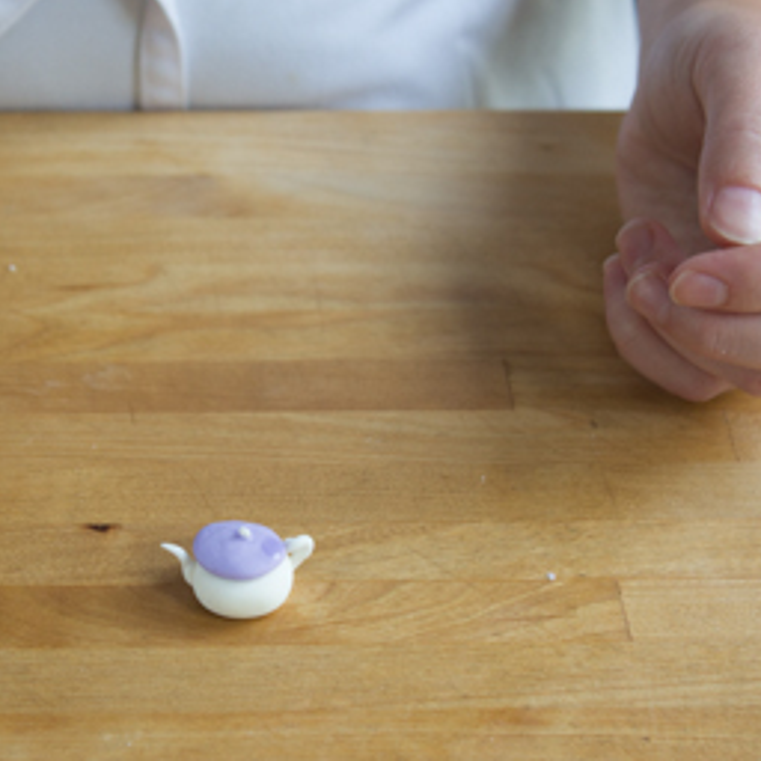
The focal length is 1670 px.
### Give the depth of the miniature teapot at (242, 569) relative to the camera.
37.0 centimetres.

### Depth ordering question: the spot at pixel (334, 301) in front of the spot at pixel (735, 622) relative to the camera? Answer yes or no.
No.

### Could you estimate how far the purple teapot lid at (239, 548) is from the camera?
37.6 centimetres.

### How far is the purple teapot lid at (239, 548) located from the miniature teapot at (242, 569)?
0.7 centimetres.

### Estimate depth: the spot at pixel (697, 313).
41.3 centimetres.

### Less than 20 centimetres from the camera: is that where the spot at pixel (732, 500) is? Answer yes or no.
No.

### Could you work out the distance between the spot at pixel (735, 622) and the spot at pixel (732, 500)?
3.7 centimetres.

